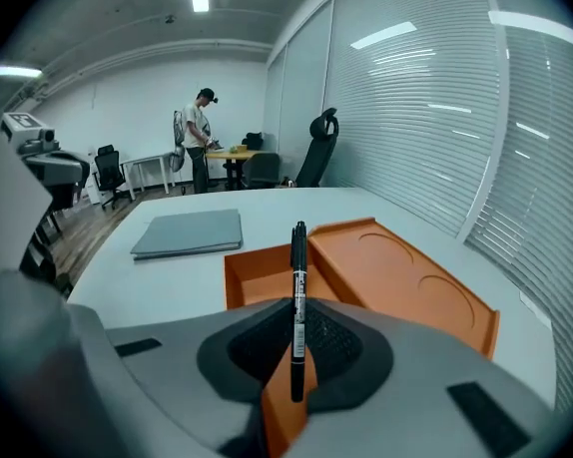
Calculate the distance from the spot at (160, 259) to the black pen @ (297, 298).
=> A straight line from the spot at (160, 259) to the black pen @ (297, 298) would be 27.0 centimeters long.
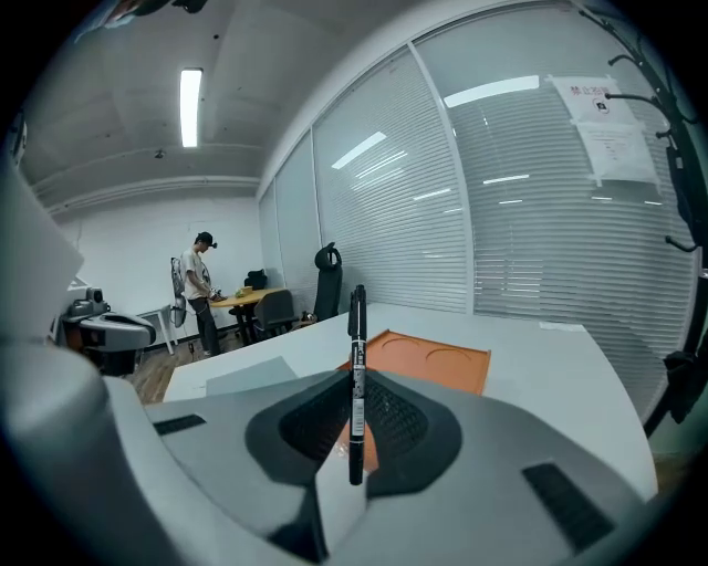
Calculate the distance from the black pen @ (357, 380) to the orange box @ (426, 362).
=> A straight line from the black pen @ (357, 380) to the orange box @ (426, 362) would be 23.6 centimeters long.
